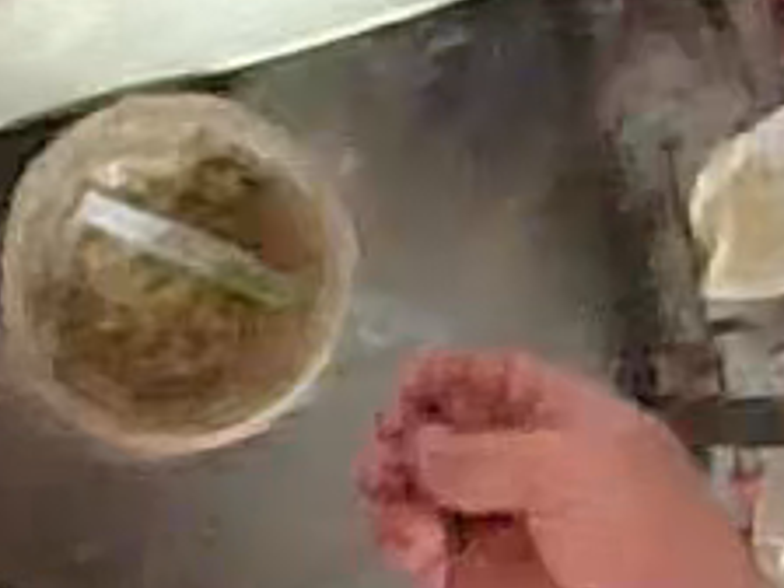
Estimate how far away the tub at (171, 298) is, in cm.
125.7
